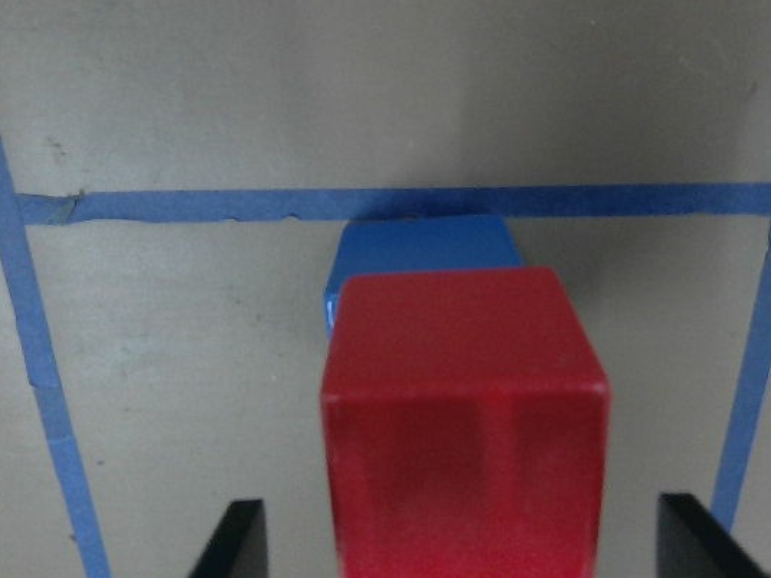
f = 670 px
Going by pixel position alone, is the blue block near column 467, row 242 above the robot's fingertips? yes
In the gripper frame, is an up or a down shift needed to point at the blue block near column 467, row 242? up
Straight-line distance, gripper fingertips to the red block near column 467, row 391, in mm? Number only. 59
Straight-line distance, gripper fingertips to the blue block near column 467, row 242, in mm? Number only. 69
